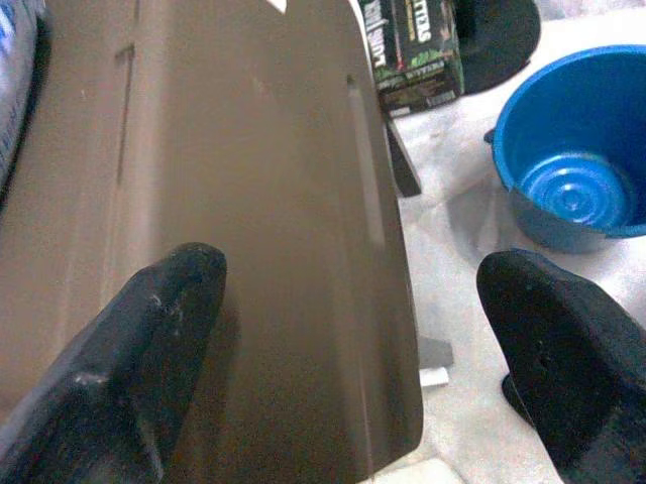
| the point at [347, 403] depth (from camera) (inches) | 7 |
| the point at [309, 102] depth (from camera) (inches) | 9 |
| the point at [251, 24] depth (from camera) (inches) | 8 |
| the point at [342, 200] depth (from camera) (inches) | 9 |
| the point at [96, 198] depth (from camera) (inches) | 6 |
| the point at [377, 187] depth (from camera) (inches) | 11 |
